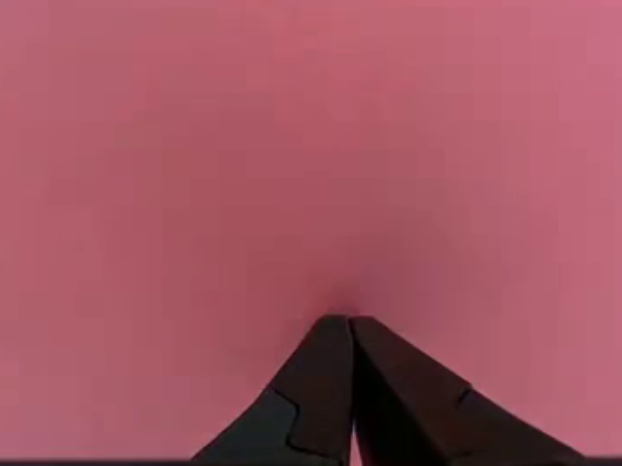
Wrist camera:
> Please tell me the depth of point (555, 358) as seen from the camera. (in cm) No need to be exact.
10 cm
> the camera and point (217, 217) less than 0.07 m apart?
nope
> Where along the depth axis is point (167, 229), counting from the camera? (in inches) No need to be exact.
4 in
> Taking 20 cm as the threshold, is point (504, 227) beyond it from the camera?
nope
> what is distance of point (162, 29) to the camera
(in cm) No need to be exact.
9 cm
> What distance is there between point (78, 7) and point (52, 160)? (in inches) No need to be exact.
1 in
